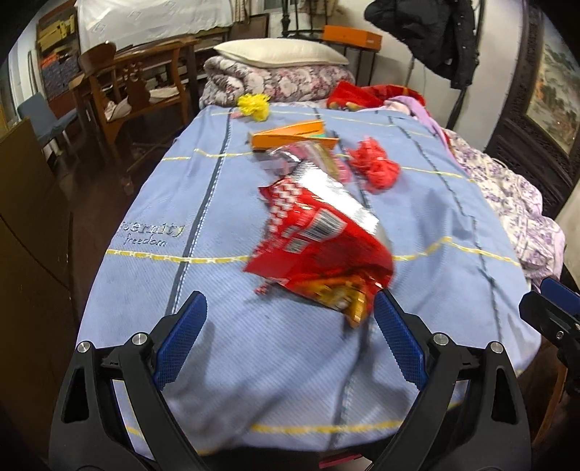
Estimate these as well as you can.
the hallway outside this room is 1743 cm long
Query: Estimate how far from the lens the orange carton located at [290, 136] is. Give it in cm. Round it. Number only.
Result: 25
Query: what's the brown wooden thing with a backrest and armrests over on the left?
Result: chair
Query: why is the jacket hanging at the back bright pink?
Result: it's not pink, it's black
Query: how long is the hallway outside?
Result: 1743 cm
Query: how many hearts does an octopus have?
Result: three hearts
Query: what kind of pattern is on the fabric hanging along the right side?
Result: a floral print
